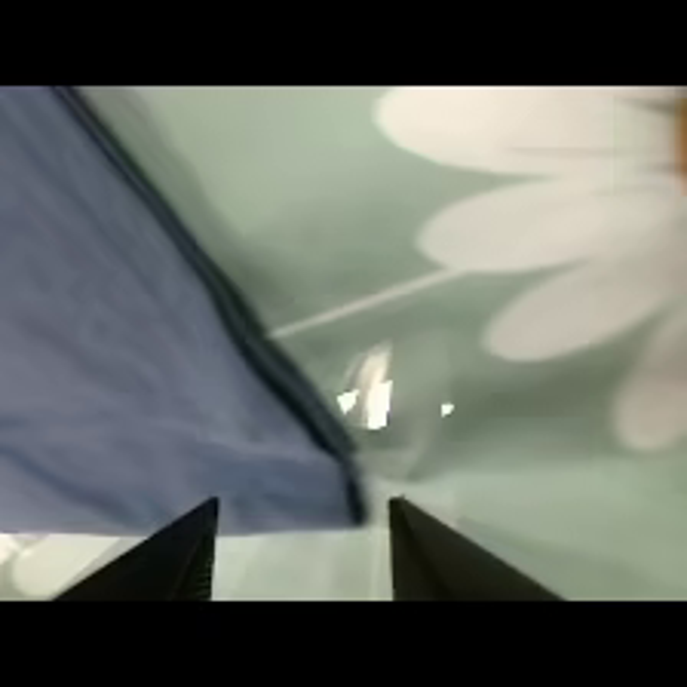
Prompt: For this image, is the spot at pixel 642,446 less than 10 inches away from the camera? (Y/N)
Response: Y

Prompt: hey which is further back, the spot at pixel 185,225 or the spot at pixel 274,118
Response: spot at pixel 185,225

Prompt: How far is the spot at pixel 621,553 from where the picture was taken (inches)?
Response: 7.0

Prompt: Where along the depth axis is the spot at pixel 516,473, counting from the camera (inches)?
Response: 6.8

